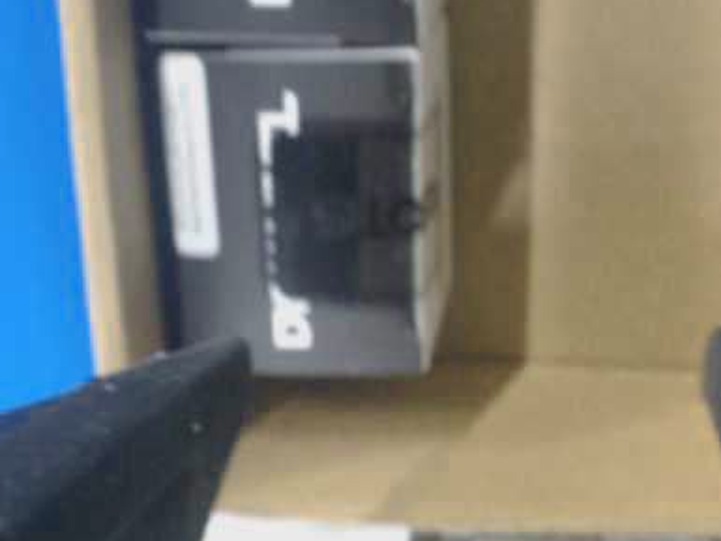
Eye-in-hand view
(1) How far away does pixel x=216, y=167 sit from the point where this was shot? Measure in centimeters. Round it.
Solution: About 22cm
(2) How far away does pixel x=356, y=231 sit from the point where this was shot? Measure in centimeters. Round it.
Solution: About 22cm
(3) How far away does pixel x=42, y=72 sit from the point where this was shot? Measure in centimeters. Round it.
Solution: About 28cm
(4) How far away does pixel x=444, y=526 sit from the point where this was shot? Measure in centimeters. Round it.
Solution: About 22cm
